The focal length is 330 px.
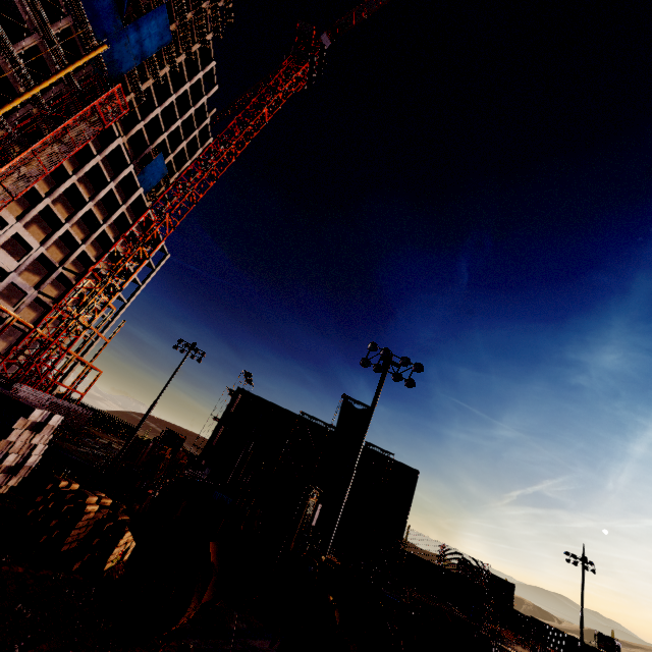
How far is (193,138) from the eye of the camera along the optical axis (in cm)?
6253

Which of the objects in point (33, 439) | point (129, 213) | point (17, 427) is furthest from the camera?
point (129, 213)

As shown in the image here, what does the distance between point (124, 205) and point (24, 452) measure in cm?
4463

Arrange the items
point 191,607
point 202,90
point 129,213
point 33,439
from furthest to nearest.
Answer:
point 202,90, point 129,213, point 33,439, point 191,607

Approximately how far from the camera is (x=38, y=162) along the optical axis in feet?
108

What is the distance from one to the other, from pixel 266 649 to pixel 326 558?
320 centimetres

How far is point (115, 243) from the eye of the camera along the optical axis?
35719 mm

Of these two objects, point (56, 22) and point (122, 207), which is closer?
point (56, 22)

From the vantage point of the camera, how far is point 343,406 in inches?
1529

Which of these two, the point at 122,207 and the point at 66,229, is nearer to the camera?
the point at 66,229

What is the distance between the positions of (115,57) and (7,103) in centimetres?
1762

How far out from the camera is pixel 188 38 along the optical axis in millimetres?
47656

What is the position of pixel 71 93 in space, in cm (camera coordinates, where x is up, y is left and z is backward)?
(2334, 2549, -3269)

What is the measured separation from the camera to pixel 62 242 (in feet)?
146

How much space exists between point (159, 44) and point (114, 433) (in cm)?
6033

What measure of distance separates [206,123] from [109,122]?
109 ft

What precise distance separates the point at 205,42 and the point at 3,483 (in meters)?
64.4

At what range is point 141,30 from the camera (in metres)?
39.7

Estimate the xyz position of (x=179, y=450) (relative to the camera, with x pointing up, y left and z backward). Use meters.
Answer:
(-13.59, 15.92, -35.50)

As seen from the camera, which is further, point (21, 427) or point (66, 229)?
point (66, 229)

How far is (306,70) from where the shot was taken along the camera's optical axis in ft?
197

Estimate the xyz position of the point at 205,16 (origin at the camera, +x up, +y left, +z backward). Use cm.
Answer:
(4591, 1793, -4841)

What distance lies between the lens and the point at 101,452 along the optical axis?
31500 millimetres
